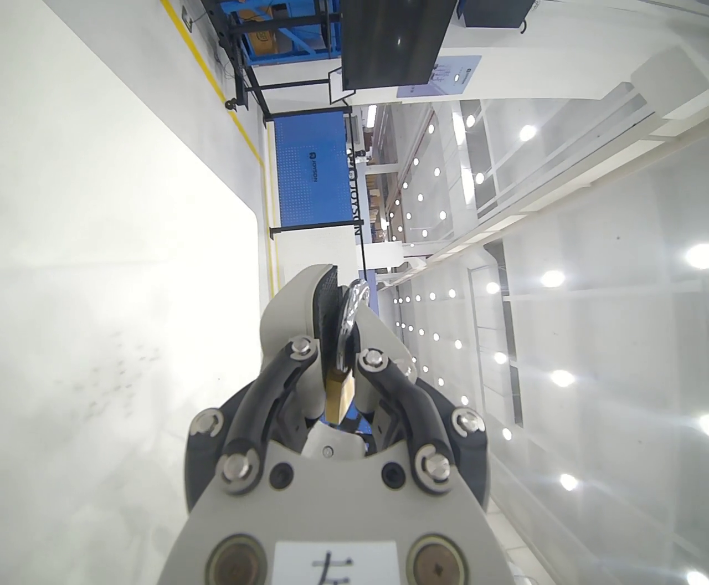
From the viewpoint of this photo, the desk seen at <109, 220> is 26 centimetres away.
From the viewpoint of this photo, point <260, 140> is 304 centimetres away.
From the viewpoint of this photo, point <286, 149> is 331 centimetres away.
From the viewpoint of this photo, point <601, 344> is 409 centimetres away.
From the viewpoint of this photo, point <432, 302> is 791 centimetres away.
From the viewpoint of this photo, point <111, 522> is 23 centimetres away.
